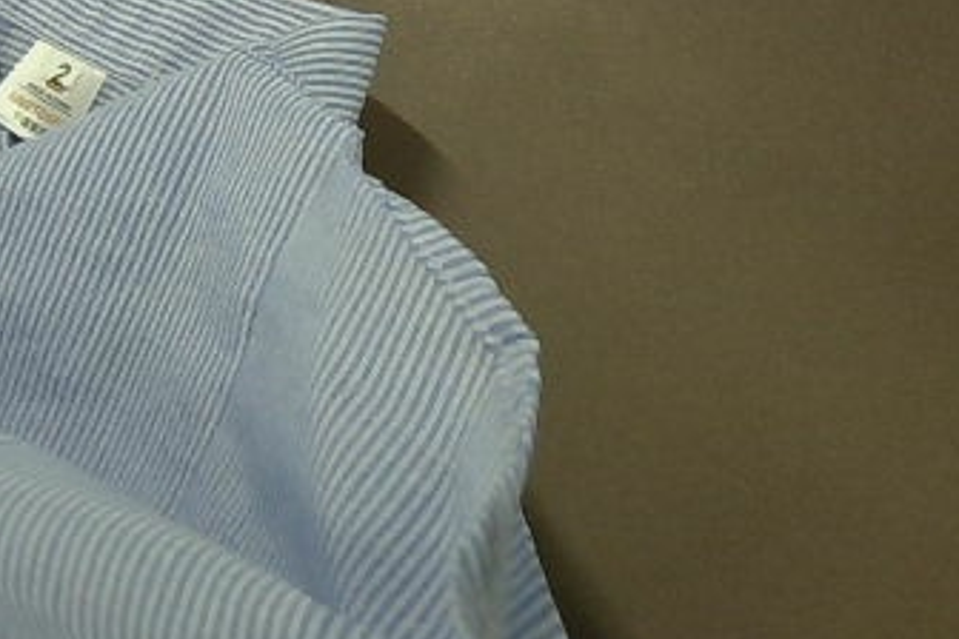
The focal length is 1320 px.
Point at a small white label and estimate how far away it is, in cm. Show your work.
Location: (52, 84)
Endpoints: (12, 131), (76, 58)
Apparent size = √((76 − 12)² + (131 − 58)²) = 97 px
True size ≈ 2.4 cm
Distance = focal length × true size ÷ apparent size = 1320 × 2.4 ÷ 97 = 32.7 cm
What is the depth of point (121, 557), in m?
0.22
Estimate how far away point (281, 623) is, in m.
0.21
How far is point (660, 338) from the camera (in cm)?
27.3
